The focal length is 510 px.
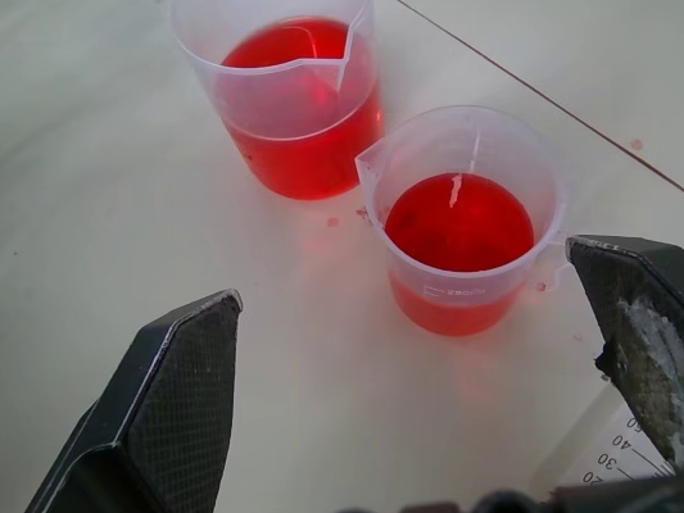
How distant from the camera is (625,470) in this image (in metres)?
0.213

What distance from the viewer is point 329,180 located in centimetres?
27.0

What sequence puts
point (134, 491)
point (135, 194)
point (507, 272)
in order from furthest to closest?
point (135, 194) → point (507, 272) → point (134, 491)

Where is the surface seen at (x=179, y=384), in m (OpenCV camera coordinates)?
(-0.023, 0.018, 0.073)

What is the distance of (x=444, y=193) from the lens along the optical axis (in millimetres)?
223

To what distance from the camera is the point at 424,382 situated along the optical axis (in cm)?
24.1

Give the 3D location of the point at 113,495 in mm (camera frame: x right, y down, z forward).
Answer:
(-27, 29, 61)

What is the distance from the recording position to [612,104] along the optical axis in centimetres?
30.4

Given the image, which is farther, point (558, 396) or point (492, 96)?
point (492, 96)

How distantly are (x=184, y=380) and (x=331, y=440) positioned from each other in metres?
0.172

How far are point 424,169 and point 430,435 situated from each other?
120mm

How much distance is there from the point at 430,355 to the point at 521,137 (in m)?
0.109

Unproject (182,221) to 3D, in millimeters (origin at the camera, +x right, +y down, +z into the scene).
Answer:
(-91, -20, 295)

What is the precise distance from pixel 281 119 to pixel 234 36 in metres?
0.063

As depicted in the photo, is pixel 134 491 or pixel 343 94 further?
pixel 343 94

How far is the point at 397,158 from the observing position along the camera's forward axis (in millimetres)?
213

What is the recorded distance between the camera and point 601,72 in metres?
0.316

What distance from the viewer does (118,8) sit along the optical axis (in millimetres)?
389

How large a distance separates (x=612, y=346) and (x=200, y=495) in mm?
70

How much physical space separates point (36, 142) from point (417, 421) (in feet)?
0.973

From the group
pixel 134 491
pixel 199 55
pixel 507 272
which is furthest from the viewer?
pixel 199 55

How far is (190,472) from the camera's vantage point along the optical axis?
7.2 cm

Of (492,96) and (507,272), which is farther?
(492,96)
